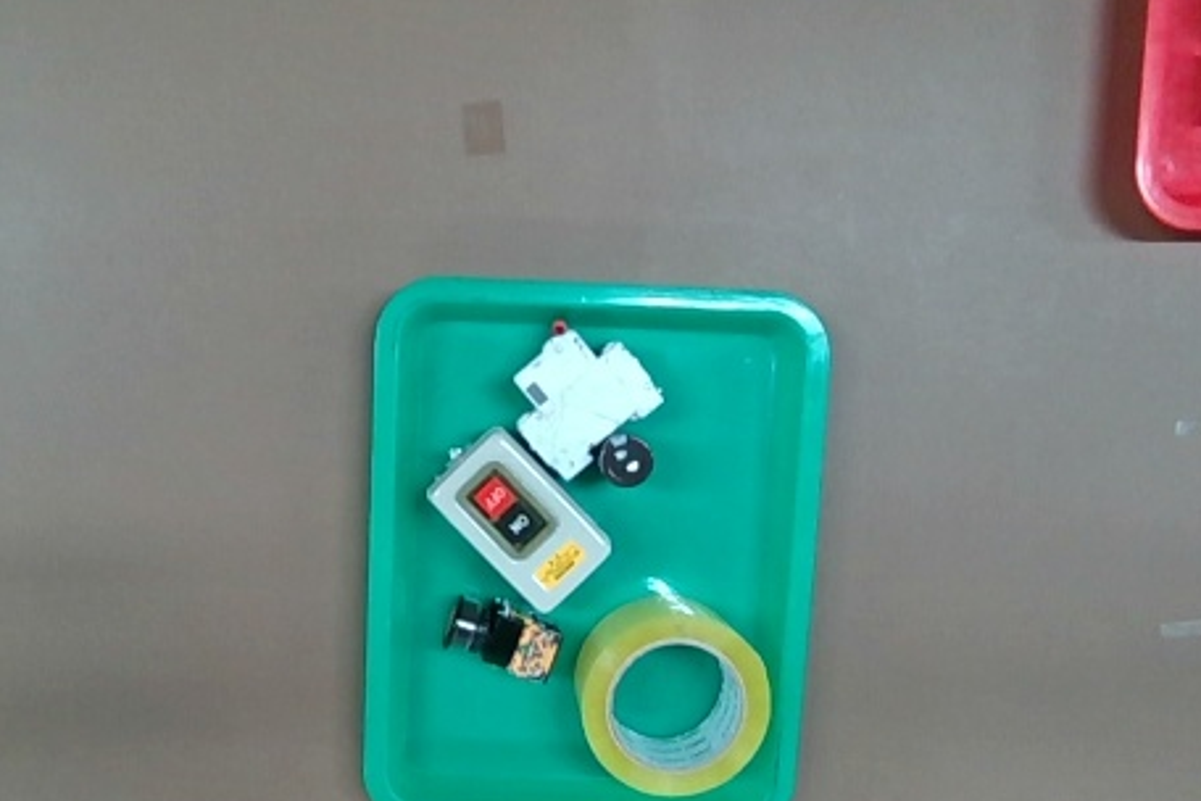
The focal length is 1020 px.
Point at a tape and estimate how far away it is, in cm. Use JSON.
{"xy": [683, 765], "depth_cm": 60.5}
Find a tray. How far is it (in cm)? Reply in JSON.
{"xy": [472, 746], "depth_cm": 64.4}
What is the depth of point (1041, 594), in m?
0.637
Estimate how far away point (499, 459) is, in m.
0.569
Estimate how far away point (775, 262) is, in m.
0.608
